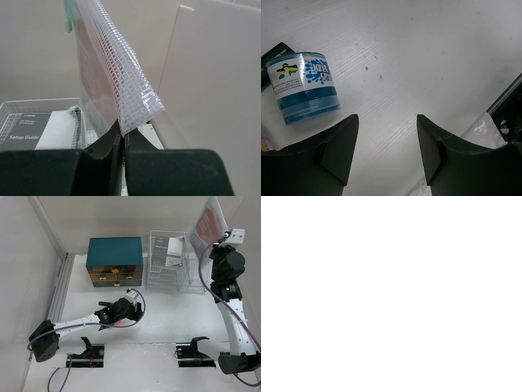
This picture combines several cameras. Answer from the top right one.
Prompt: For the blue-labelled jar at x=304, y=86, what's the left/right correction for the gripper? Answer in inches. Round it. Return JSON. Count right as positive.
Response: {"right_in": -3}

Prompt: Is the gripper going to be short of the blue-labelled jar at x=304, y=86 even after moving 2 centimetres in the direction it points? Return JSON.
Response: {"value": true}

